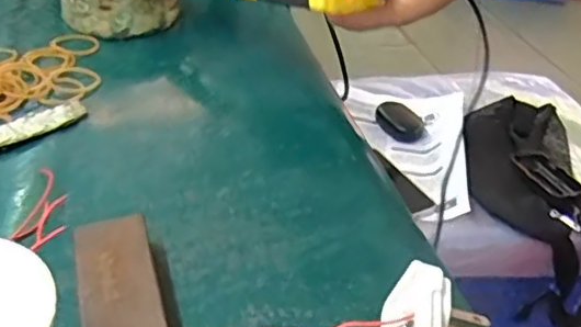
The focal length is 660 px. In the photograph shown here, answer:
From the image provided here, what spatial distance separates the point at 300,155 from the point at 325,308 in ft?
0.36

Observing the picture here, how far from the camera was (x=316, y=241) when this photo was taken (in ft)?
1.00

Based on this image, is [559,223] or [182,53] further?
[559,223]

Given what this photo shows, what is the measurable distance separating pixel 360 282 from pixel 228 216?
73mm

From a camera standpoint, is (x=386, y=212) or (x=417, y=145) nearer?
(x=386, y=212)

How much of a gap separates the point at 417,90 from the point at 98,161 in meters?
0.85

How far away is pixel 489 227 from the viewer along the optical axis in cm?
84.1

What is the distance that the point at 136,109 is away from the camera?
0.40 metres

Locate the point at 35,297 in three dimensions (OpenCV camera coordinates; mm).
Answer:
(-70, 37, 188)

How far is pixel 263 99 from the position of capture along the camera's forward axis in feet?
1.35

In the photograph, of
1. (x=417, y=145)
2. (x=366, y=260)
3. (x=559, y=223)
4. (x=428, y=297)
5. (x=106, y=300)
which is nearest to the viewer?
(x=428, y=297)

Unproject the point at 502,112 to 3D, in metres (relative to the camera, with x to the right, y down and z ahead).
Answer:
(0.331, -0.079, 1.021)

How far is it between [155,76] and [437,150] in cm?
61.8

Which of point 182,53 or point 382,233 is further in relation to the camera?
point 182,53

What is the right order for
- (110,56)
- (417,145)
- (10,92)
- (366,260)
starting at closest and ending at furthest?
(366,260) < (10,92) < (110,56) < (417,145)

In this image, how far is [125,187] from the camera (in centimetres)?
33.7

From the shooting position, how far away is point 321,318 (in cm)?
27.0

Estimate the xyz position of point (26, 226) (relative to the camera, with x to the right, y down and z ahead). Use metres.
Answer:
(-0.118, 0.028, 0.305)

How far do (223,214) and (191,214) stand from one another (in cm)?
1.5

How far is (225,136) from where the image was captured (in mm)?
375

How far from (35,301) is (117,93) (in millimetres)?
240

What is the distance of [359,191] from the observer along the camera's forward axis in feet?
1.09

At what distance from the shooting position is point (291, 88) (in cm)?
42.5
